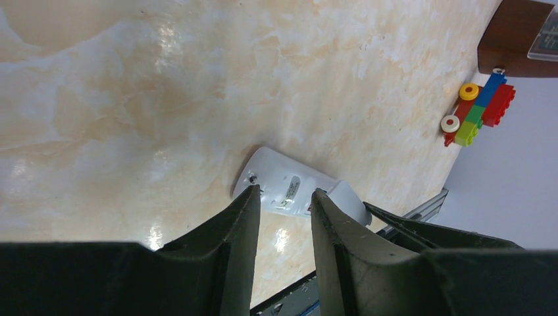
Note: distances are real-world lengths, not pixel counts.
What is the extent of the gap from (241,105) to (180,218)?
7.9 cm

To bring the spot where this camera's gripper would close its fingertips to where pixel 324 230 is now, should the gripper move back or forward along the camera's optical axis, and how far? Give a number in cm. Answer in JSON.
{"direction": "back", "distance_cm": 5.6}

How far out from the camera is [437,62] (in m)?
0.364

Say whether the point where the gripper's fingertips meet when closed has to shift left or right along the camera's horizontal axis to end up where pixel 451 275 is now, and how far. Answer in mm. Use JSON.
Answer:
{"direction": "right", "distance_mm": 19}

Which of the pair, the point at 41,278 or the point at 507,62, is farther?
the point at 507,62

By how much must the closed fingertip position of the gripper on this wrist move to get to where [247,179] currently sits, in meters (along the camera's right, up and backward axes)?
(-0.024, 0.005, -0.040)

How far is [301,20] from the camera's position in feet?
0.589

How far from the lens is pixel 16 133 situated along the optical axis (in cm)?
10.6

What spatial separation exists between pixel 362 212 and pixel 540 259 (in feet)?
0.706

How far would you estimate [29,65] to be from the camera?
0.101 m

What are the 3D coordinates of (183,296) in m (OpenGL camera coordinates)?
(-0.018, -0.024, -0.050)

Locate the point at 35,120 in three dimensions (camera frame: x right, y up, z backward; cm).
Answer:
(-9.6, 1.4, -10.8)

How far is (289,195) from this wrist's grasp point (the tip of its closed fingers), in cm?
6.3

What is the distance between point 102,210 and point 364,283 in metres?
0.139

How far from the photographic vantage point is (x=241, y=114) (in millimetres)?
177

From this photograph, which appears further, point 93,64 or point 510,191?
point 510,191

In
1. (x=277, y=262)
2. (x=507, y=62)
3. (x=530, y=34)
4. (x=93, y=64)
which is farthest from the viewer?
(x=507, y=62)

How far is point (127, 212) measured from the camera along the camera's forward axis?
15.1 centimetres

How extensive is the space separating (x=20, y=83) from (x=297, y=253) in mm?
267

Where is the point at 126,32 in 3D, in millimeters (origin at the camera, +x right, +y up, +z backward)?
(-65, 52, -117)

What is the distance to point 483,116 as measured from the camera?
0.464m

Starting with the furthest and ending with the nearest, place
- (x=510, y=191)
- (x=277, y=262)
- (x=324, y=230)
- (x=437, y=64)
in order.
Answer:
(x=510, y=191)
(x=437, y=64)
(x=277, y=262)
(x=324, y=230)

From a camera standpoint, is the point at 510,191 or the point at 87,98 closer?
the point at 87,98

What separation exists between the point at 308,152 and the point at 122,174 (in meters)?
0.146

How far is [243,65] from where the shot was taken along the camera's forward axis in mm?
164

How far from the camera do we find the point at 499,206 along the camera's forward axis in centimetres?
70.7

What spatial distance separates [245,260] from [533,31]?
21.59 inches
